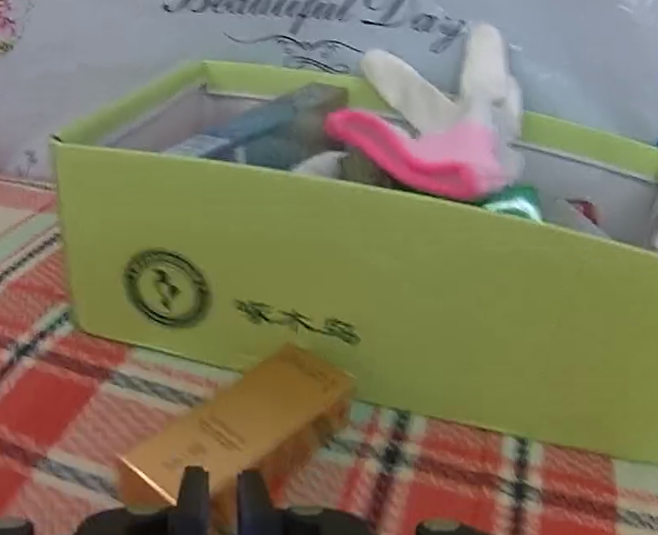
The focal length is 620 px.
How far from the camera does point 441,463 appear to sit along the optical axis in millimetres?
214

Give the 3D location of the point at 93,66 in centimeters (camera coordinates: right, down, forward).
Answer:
(-14.8, -13.4, 36.8)

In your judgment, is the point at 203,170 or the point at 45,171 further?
the point at 45,171

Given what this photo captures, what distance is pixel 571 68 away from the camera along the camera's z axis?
31.3cm

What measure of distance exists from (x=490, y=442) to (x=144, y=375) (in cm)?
13.9

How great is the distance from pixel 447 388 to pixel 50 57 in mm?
327

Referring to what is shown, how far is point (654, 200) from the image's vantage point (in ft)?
1.050

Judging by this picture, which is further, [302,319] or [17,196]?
[17,196]

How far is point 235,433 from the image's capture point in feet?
0.606

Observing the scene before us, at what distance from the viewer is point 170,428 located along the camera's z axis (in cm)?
18.3

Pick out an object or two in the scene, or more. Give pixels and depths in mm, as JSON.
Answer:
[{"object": "green box", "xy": [383, 293], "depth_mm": 211}, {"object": "gold carton", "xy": [242, 430], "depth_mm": 186}]

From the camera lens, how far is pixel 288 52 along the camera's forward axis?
34.3 centimetres

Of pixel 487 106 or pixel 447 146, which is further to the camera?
pixel 487 106

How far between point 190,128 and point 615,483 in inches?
10.95

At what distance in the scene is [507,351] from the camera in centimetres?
21.2

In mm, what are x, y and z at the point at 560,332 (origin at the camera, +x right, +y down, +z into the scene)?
(81, 20, 204)

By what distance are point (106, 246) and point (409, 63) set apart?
0.656 feet

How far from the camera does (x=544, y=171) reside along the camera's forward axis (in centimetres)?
33.2
